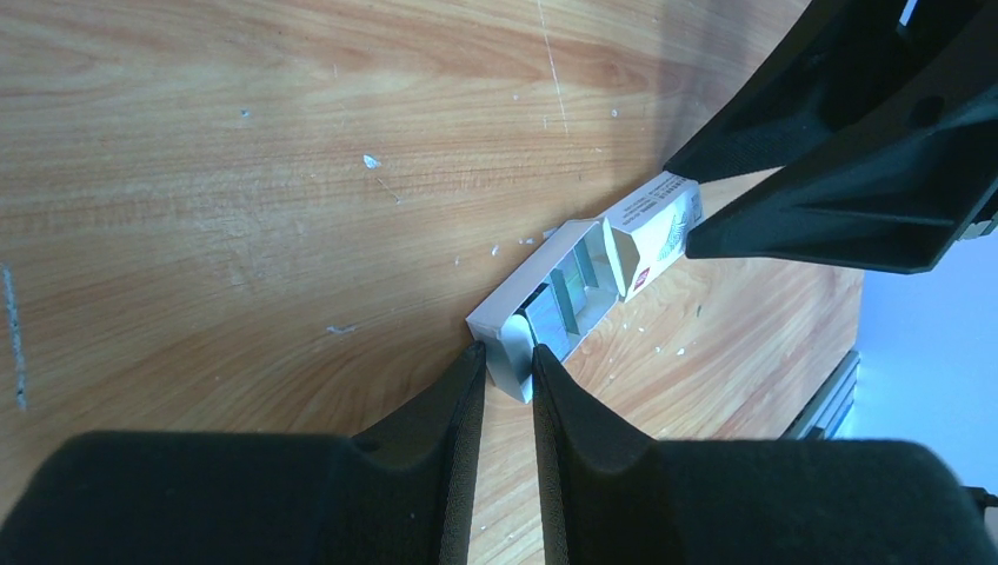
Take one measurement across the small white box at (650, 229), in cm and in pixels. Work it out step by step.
Real span ≈ 3.0 cm
Edges: (625, 198), (675, 259)
Span in pixels = sqrt((675 - 625)^2 + (259 - 198)^2) = 79 px
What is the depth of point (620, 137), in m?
0.191
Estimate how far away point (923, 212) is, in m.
0.159
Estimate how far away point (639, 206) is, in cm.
18.0
